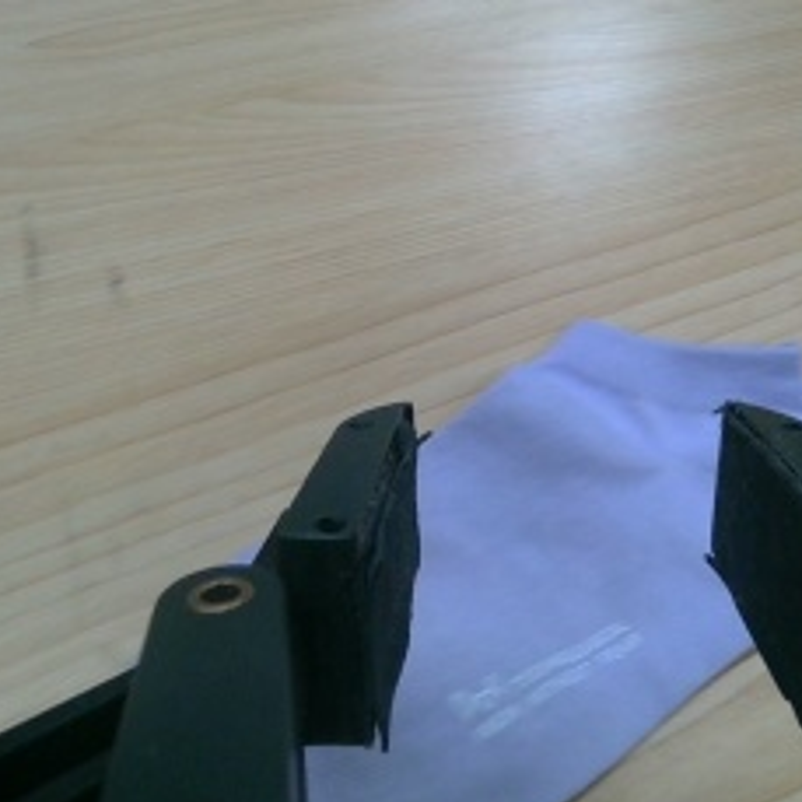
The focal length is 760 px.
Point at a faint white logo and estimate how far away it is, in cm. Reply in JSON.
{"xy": [492, 705], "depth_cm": 15.3}
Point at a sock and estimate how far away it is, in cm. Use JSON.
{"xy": [576, 618], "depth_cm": 16.5}
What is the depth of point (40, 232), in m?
0.22
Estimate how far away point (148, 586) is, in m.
0.17
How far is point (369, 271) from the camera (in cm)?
21.7
